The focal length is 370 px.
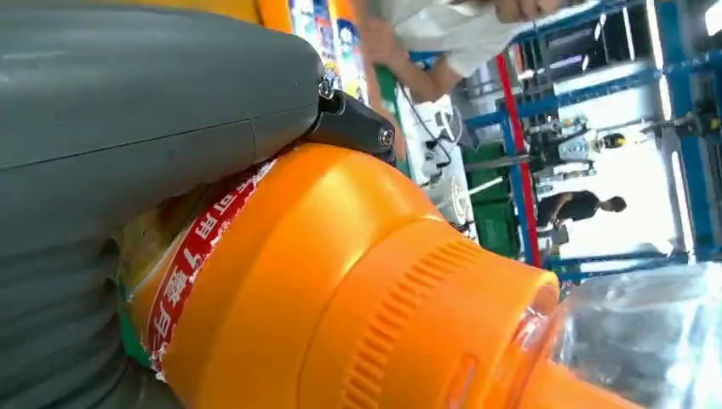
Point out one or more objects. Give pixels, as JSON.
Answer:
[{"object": "bottle", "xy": [340, 290]}]

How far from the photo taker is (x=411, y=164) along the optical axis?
32.69 inches
